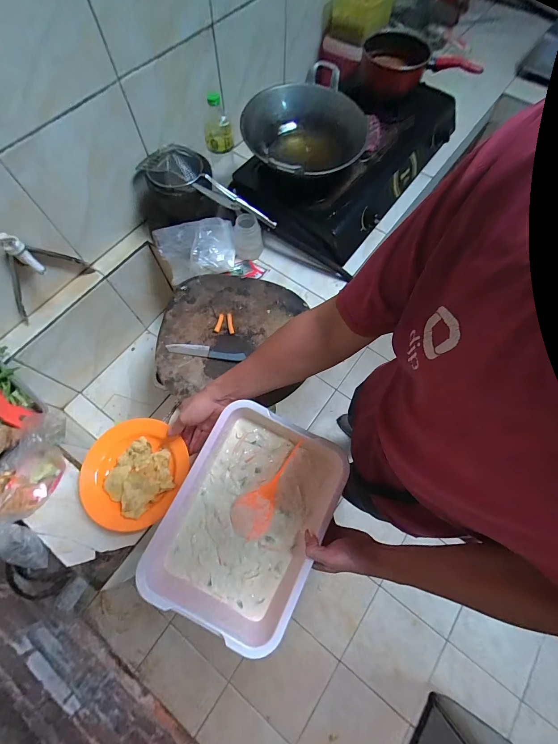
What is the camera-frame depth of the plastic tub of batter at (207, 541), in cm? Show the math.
Edges: (302, 429), (197, 624)
Real span parallel to the image plane ≈ 37.1 cm
Apparent span = sqrt((302 - 197)^2 + (624 - 429)^2) = 221 px
Focal length ≈ 310 px
Distance = focal length * real span / apparent span = 310 * 37.1 / 221 = 52.0 cm
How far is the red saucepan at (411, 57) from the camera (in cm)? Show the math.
Edges: (366, 90), (470, 60)
Real span parallel to the image plane ≈ 30.9 cm
Apparent span = sqrt((470 - 366)^2 + (90 - 60)^2) = 108 px
Distance = focal length * real span / apparent span = 310 * 30.9 / 108 = 88.7 cm
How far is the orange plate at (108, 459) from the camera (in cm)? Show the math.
Edges: (135, 418), (135, 532)
Real span parallel to the image plane ≈ 23.4 cm
Apparent span = 532 - 418 = 114 px
Distance = focal length * real span / apparent span = 310 * 23.4 / 114 = 63.6 cm
